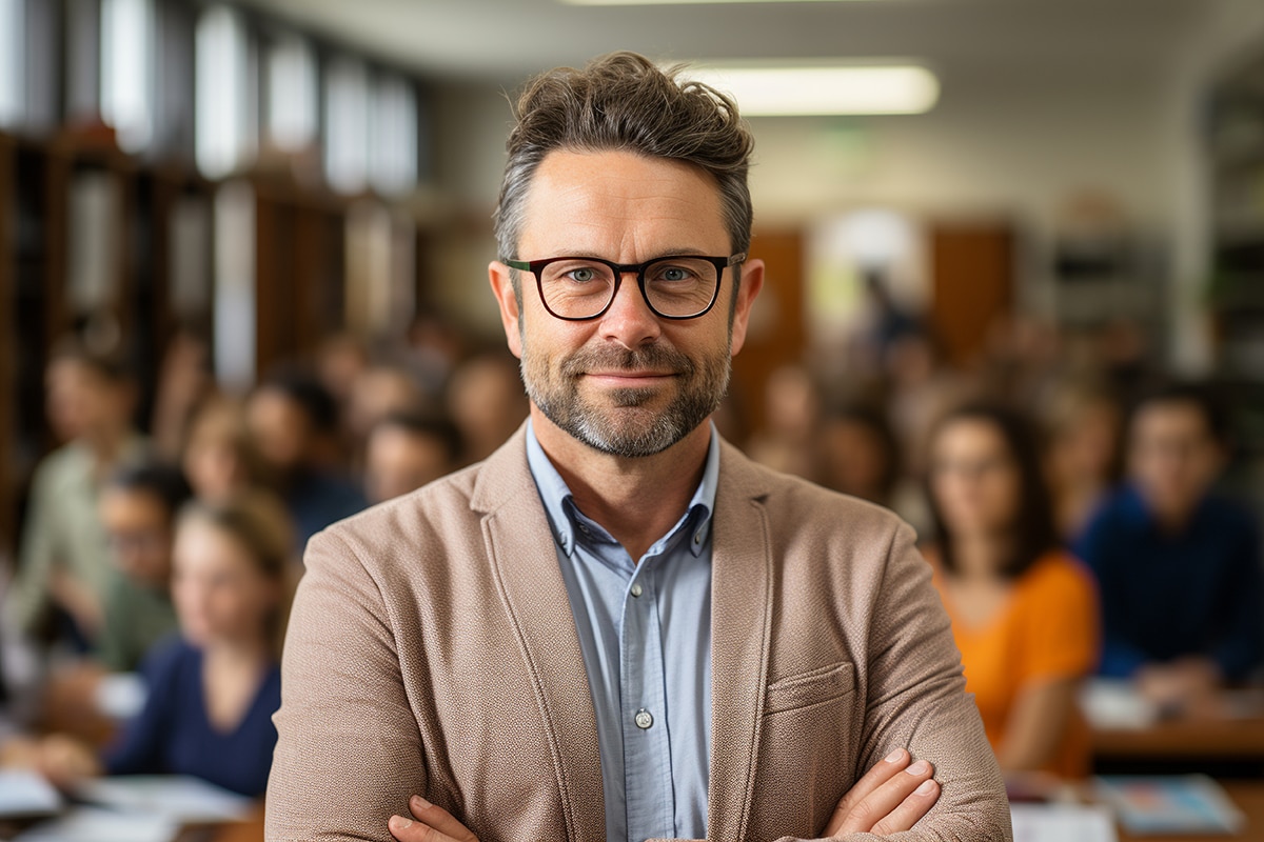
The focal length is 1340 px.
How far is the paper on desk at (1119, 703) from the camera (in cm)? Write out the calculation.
Opposite edges: (1081, 705), (1156, 705)
Physical size ≈ 18.4 cm
Size in the image = 1156 - 1081 = 75 px
Depth = focal length · physical size / size in the image = 1340 · 18.4 / 75 = 328.7 cm
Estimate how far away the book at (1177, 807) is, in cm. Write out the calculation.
Opposite edges: (1100, 800), (1231, 800)
Physical size ≈ 24.2 cm
Size in the image = 1231 - 1100 = 131 px
Depth = focal length · physical size / size in the image = 1340 · 24.2 / 131 = 247.5 cm
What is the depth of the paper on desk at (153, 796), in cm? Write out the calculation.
Opposite edges: (78, 798), (250, 799)
Physical size ≈ 32.7 cm
Size in the image = √((250 - 78)² + (799 - 798)²) = 172 px
Depth = focal length · physical size / size in the image = 1340 · 32.7 / 172 = 254.8 cm
